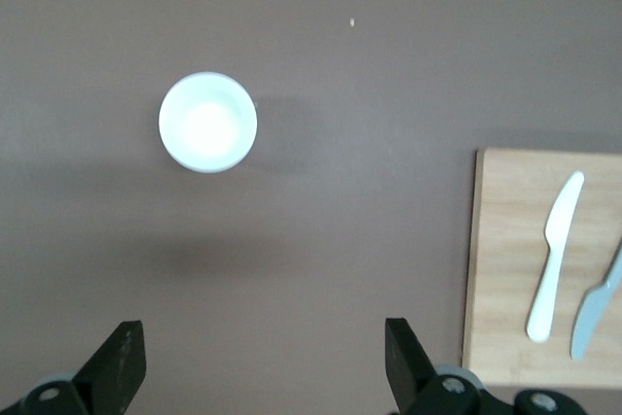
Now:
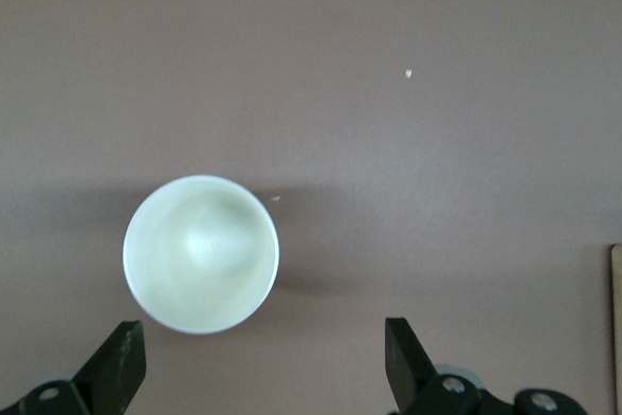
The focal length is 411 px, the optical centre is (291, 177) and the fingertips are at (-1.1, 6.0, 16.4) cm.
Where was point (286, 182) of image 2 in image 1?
[264, 94]
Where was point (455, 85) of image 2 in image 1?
[383, 33]
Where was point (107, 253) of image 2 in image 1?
[135, 147]
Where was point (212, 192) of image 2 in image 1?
[217, 87]
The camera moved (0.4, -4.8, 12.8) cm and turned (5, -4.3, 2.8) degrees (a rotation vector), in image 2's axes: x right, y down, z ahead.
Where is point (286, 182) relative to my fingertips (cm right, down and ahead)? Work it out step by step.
In image 1: (264, 94)
Lens distortion: small
Corrected for the turn = (264, 94) rotated by (-5, 4.3, -2.8) degrees = (292, 132)
Disparity in y = 132 - 182 = -50 px
Pixels from centre = 132 - 177 = -45 px
Depth = (focal length * move down - pixels from centre * move ahead) / disparity = (411 * (-4.8) - (-45) * 12.8) / (-50) = (-1972.8 - (-576)) / (-50) = -1396.8 / (-50) = 27.9 cm
Right of the camera = (x - centre x) * depth / focal length = (286 - 291) * 27.9 / 411 = -0.3 cm
Down from the camera = (y - centre y) * depth / focal length = (182 - 177) * 27.9 / 411 = 0.3 cm
Offset = (right, down, depth) - fingertips = (-0.3, 0.3, 27.9) - (-1.1, 6.0, 16.4) = (0.8, -5.7, 11.5) cm
Between the fingers? no
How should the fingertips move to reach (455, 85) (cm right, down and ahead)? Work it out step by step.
In image 1: (383, 33)
Lens distortion: small
Corrected for the turn = (383, 33) rotated by (-5, 4.3, -2.8) degrees = (407, 65)
Disparity in x = 407 - 455 = -48 px
Pixels from centre = 407 - 291 = 116 px
Depth = (focal length * move right - pixels from centre * move ahead) / disparity = (411 * 0.4 - 116 * 12.8) / (-48) = (164.4 - 1484.8) / (-48) = -1320.4 / (-48) = 27.5 cm
Right of the camera = (x - centre x) * depth / focal length = (455 - 291) * 27.5 / 411 = 11.0 cm
Down from the camera = (y - centre y) * depth / focal length = (85 - 177) * 27.5 / 411 = -6.2 cm
Offset = (right, down, depth) - fingertips = (11.0, -6.2, 27.5) - (-1.1, 6.0, 16.4) = (12.1, -12.2, 11.1) cm
Between the fingers? no
